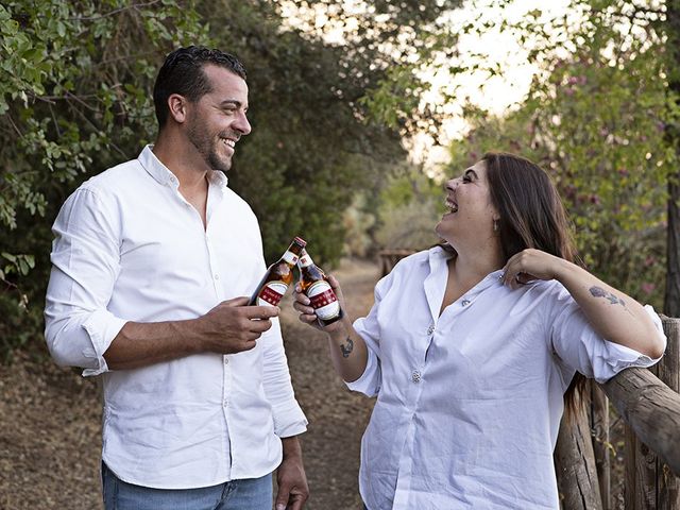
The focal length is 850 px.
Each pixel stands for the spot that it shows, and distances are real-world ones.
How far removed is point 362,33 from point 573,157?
2.62m

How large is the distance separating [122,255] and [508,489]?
1.28 metres

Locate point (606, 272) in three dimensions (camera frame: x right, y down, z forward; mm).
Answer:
(2904, 191, 9227)

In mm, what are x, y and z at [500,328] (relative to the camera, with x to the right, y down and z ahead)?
(464, 213, 2439)

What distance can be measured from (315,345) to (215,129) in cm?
974

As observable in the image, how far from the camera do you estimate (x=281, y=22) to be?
332 inches

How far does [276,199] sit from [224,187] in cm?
794

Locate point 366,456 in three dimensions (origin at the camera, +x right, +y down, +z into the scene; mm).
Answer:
(82, 633, 2658)

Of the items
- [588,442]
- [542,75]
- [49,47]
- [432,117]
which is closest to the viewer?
[588,442]

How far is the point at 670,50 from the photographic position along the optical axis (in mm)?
6176

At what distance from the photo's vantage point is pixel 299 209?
11.8m

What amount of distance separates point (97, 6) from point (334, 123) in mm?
4249

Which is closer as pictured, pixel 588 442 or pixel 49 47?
pixel 588 442

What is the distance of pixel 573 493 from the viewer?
3486 mm

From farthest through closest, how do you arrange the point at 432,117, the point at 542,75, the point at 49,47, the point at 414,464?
1. the point at 432,117
2. the point at 542,75
3. the point at 49,47
4. the point at 414,464

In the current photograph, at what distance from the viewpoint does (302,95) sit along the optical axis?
916 cm

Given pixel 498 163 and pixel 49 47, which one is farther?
pixel 49 47

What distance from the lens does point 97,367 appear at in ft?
7.70

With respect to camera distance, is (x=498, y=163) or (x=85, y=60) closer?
(x=498, y=163)

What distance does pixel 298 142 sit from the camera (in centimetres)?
1038

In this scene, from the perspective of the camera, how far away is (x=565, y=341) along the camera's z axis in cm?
233

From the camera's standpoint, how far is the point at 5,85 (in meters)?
3.54

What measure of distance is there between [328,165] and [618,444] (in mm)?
6533
